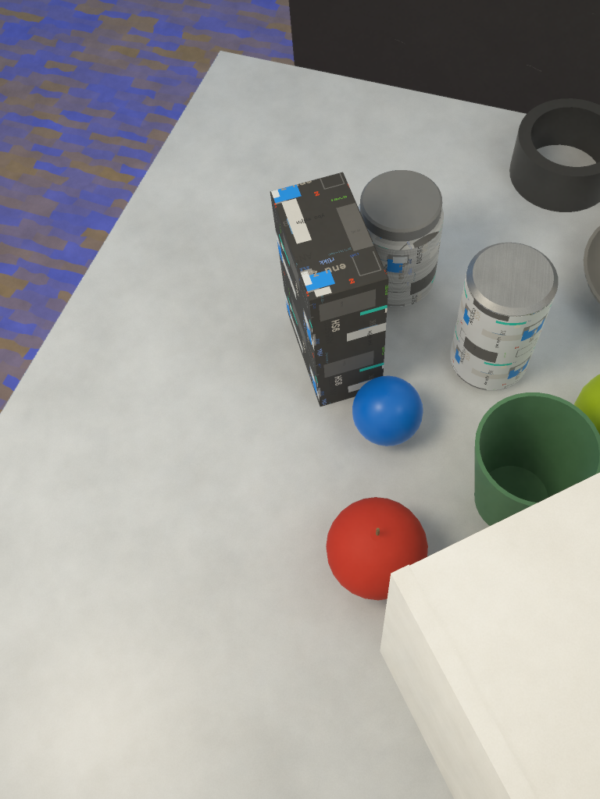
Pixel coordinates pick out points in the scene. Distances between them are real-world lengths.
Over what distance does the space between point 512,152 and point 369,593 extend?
48.0cm

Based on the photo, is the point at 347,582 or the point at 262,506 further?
the point at 262,506

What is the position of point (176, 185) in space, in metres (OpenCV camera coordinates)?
(-0.126, -0.219, 0.788)

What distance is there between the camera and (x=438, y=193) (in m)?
0.62

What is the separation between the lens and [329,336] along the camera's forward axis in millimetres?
566

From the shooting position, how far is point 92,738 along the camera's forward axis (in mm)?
551

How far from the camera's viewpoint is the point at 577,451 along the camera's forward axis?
1.807ft

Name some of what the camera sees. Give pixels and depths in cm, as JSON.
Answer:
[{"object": "cup", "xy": [530, 452], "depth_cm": 59.9}]

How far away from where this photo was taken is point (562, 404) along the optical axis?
53.8 centimetres

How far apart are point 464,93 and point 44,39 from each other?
1287 millimetres

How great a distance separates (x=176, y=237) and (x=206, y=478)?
25.7 cm

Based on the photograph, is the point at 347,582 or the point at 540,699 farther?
the point at 347,582

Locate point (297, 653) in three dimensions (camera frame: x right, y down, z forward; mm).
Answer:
(-2, 187, 569)

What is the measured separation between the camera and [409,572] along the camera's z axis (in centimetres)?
37.2

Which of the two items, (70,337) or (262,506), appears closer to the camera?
(262,506)

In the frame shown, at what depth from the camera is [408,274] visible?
653 mm

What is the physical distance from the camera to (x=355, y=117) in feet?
2.67

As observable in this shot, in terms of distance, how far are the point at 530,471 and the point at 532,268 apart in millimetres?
163
